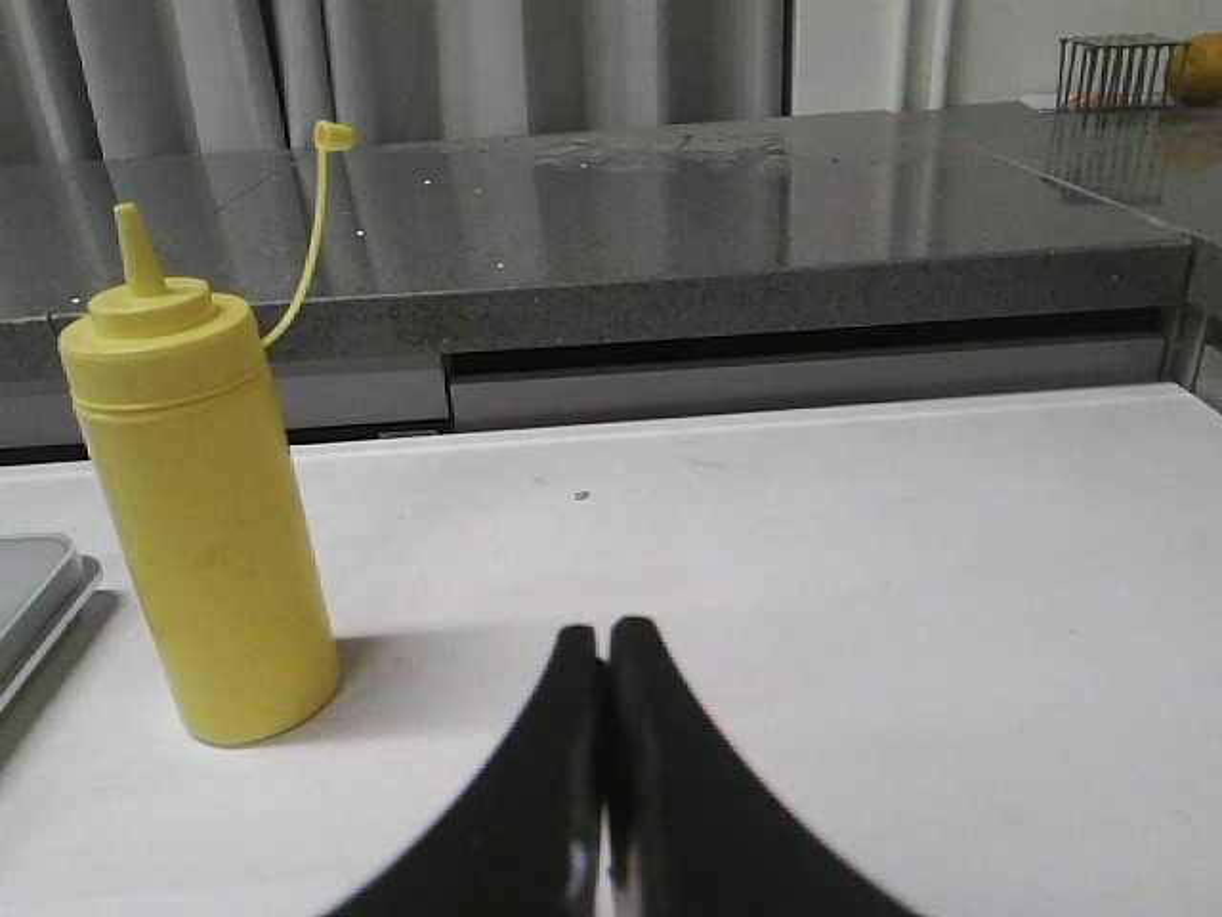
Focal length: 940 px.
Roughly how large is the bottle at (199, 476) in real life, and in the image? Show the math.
Physical span ≈ 20.1 cm
Edges: (117, 207), (277, 732)
Apparent span = sqrt((277 - 117)^2 + (732 - 207)^2) = 549 px
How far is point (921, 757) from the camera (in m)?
0.34
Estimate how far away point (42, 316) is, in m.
0.56
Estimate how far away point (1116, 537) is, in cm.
45.9
